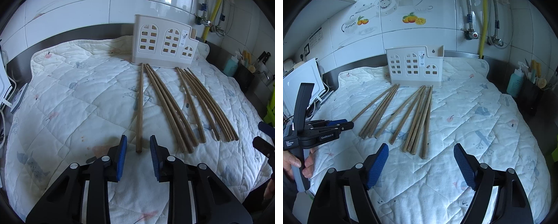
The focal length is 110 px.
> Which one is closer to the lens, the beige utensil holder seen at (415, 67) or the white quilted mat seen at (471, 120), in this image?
The white quilted mat is the nearer one.
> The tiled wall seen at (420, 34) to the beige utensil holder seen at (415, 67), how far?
approx 198 millimeters
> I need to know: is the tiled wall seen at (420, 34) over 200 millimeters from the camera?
yes
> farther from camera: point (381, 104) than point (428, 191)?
yes
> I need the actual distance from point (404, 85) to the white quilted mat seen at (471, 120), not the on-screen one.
The distance is about 258 millimeters.
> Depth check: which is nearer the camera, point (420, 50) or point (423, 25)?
Point (420, 50), it seems.
